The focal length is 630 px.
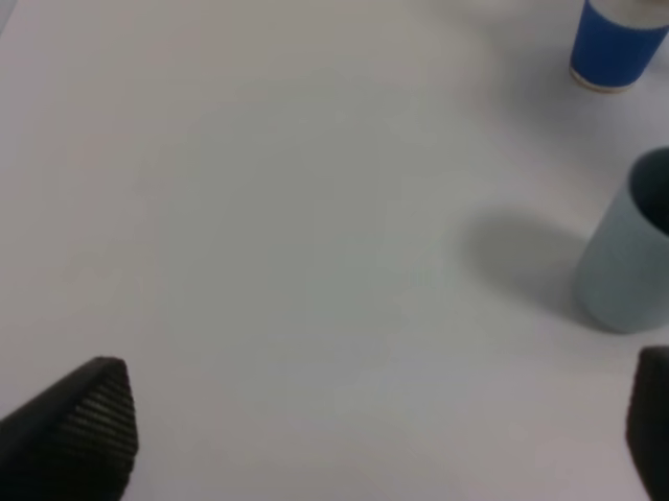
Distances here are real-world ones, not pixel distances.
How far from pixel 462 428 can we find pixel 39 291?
267 millimetres

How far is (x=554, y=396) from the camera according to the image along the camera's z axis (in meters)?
0.358

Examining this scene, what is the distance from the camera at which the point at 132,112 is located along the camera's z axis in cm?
49.9

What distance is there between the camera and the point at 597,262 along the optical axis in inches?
14.55

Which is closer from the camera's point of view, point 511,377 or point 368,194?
point 511,377

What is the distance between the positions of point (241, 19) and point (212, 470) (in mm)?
395

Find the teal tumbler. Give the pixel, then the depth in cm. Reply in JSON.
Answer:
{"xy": [627, 260], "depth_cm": 34.2}

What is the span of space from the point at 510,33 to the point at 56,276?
413 mm

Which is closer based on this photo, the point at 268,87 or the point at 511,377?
the point at 511,377

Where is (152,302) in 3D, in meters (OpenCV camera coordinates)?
(-0.112, 0.034, 0.394)

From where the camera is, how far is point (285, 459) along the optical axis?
0.335 m

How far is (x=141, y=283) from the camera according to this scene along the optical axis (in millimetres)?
403

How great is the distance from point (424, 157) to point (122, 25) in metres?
0.294

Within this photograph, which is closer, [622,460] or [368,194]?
[622,460]

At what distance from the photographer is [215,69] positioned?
0.527m

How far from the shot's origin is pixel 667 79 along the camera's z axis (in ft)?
1.711

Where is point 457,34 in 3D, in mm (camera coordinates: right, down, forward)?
(107, -184, 553)

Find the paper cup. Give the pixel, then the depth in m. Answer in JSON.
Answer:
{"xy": [617, 41], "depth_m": 0.461}

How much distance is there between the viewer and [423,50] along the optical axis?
54.1cm
